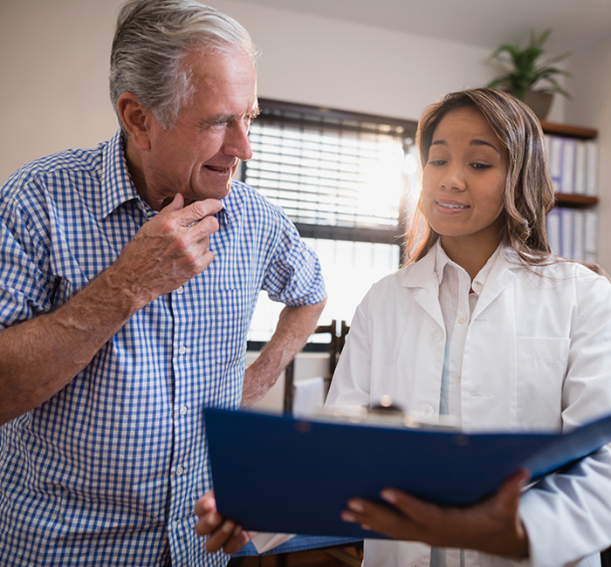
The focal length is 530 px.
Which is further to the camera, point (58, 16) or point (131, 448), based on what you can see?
point (58, 16)

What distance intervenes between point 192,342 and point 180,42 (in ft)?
1.85

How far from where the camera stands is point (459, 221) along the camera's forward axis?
3.43 ft

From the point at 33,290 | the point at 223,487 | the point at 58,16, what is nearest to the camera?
the point at 223,487

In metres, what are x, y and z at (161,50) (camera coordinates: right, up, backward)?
(-0.26, 0.43, -0.98)

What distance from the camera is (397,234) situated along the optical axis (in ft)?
10.4

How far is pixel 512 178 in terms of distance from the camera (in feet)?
3.37

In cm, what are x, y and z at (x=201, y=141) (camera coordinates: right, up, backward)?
(-20, 27, -101)

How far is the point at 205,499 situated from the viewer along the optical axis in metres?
0.79

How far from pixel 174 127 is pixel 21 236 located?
1.10 ft

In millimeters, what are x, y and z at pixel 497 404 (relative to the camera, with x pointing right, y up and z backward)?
(342, -216, -949)

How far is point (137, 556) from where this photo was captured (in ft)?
3.19

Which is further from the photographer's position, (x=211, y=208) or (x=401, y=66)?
(x=401, y=66)

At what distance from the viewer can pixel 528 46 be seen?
3.14 m

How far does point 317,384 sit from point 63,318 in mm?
1821

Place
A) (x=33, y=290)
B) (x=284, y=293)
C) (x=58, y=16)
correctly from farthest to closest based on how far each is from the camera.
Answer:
1. (x=58, y=16)
2. (x=284, y=293)
3. (x=33, y=290)

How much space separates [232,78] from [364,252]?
7.41 ft

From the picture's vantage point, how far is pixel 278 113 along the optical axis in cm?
301

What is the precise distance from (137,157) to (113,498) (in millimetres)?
663

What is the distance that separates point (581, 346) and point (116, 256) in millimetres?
849

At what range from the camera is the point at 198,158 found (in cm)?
102

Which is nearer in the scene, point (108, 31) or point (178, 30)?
point (178, 30)

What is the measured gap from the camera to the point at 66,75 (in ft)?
8.68
